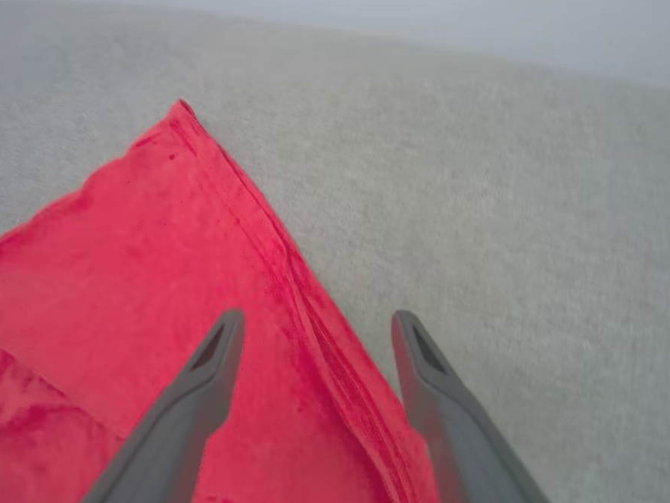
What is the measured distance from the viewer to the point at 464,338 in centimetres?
19.6

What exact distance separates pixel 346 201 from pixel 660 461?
0.199 m

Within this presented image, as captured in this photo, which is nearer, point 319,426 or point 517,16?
point 319,426

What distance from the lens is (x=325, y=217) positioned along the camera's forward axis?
0.751 feet

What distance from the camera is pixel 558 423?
180 millimetres

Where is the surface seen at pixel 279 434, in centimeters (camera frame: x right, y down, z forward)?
(-2.7, 9.0, 18.3)

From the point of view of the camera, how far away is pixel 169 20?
346 mm

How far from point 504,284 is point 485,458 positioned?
0.158 m

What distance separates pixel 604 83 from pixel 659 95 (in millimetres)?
38

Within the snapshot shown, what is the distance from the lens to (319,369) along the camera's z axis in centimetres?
19.0

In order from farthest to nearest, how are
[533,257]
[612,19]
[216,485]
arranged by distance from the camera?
1. [612,19]
2. [533,257]
3. [216,485]

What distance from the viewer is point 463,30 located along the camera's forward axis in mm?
437

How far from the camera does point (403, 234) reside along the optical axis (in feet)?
0.730

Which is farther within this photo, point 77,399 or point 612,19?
point 612,19

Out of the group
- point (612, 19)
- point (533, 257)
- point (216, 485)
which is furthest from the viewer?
point (612, 19)

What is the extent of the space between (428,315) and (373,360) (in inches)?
1.49

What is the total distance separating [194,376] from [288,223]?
0.156 m

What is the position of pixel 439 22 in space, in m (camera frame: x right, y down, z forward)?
(0.120, -0.263, 0.436)

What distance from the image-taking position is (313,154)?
251mm

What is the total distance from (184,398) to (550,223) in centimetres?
22.1

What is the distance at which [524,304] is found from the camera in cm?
20.3

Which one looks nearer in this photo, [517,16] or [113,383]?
[113,383]

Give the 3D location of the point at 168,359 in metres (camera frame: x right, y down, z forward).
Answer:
(-0.088, 0.057, 0.193)
